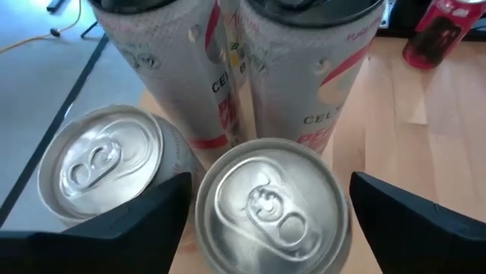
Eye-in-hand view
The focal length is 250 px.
forward distance from the jaw tips along the approach axis to the canned beverage seen at (165, 33) = 1.4 cm
end effector centering move for the canned beverage seen at (165, 33) = Left: 4.3 cm / up: 6.2 cm
TCP to the red aluminium cola can seen at (451, 16) along tool axis = 28.2 cm
in-plane offset from the gripper axis to the red aluminium cola can seen at (451, 16) = Right: 27.6 cm / up: 10.1 cm
